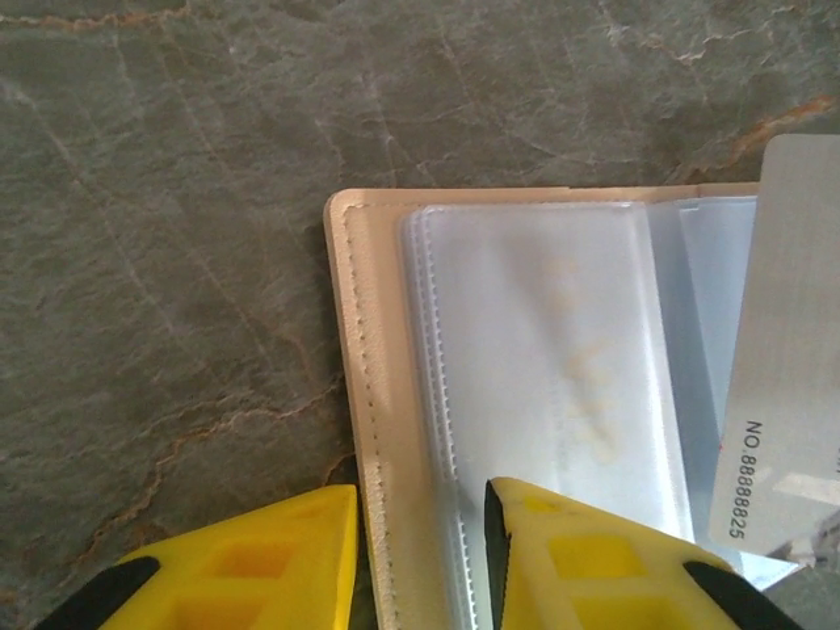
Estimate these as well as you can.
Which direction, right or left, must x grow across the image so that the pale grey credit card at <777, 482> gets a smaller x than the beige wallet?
left
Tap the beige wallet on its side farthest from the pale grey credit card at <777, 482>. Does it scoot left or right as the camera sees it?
right
